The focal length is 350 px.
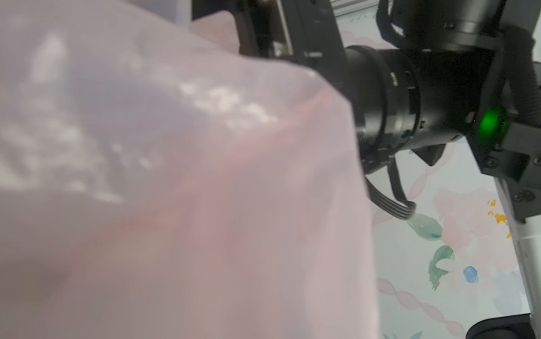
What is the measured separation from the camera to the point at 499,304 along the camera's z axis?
2.203ft

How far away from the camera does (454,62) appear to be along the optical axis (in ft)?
0.575

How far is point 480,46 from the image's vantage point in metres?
0.156

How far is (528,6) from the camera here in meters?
0.145

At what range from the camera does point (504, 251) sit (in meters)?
0.671

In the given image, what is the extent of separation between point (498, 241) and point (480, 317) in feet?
0.480

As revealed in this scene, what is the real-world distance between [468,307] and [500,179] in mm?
629

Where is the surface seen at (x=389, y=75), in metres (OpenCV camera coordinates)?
(0.059, -0.043, 0.163)

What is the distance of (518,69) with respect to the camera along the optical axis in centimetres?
15.3

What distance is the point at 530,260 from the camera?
210 mm

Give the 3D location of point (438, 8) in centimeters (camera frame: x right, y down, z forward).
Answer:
(8.1, -7.2, 15.3)

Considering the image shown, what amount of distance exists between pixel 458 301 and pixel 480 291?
0.048 m

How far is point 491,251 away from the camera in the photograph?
2.233 feet

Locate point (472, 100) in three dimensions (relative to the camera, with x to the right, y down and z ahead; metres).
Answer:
(0.112, -0.035, 0.180)

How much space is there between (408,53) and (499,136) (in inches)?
2.43

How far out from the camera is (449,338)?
27.96 inches
